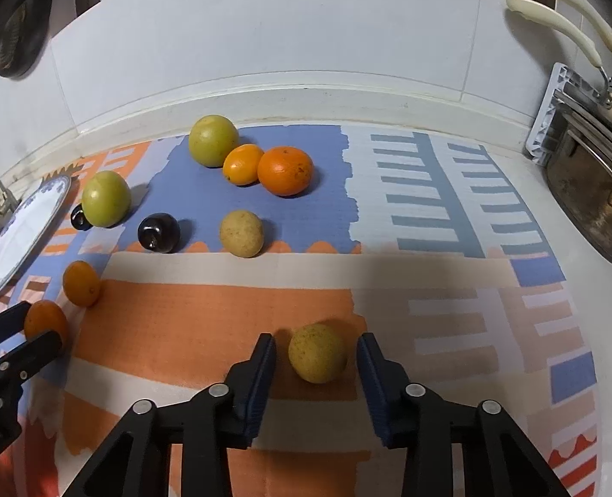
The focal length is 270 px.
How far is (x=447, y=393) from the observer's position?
0.10 metres

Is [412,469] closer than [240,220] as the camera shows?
Yes

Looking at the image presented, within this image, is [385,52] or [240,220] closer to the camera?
[240,220]

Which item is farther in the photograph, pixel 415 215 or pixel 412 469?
pixel 415 215

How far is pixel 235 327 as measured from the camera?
0.13 metres

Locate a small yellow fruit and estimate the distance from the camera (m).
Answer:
[317,353], 0.101 m

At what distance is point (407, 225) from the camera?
7.00 inches

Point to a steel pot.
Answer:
(591, 197)

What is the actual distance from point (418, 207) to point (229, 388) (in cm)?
18.0

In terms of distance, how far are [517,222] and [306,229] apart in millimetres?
186

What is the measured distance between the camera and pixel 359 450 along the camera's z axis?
0.09 m

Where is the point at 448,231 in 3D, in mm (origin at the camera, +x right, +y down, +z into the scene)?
(104, -14, 175)

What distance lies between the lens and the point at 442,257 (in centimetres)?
15.9

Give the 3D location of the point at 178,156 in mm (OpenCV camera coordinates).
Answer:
(-140, -104, 257)

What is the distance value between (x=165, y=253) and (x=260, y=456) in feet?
0.46

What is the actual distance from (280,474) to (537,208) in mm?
314

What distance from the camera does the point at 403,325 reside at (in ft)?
0.43

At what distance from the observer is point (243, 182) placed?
201 millimetres

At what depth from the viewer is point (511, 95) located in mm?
235
